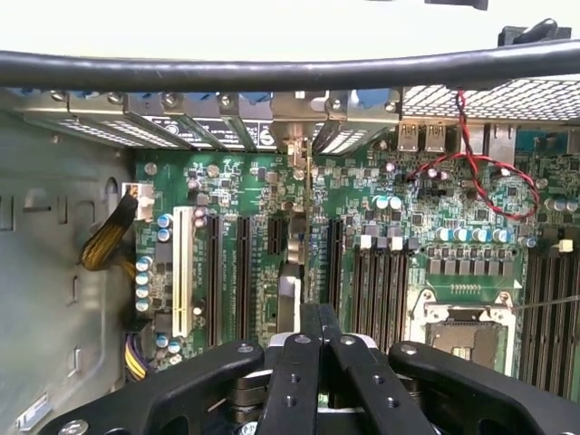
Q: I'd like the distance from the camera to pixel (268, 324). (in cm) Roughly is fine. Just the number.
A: 25
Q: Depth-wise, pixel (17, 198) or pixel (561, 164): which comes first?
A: pixel (17, 198)
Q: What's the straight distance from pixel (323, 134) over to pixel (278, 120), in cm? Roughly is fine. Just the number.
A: 4
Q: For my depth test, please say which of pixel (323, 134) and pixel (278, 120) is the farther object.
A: pixel (323, 134)
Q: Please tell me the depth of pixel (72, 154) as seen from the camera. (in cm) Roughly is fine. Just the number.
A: 18
